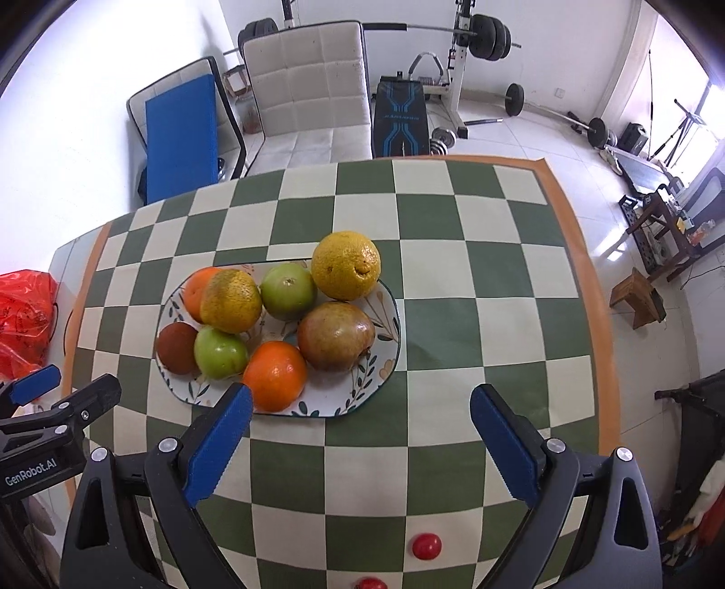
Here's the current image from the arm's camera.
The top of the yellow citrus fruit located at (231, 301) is 8.9 centimetres above the work surface.
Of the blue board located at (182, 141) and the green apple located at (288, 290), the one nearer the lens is the green apple.
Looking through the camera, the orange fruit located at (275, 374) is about 20.5 centimetres away.
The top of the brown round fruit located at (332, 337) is 6.6 centimetres above the work surface.
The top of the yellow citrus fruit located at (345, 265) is 8.3 centimetres above the work surface.
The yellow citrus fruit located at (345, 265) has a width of 5.8 centimetres.
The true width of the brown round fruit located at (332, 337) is 6.0 centimetres.
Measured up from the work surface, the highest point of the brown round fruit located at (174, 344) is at 5.8 centimetres.
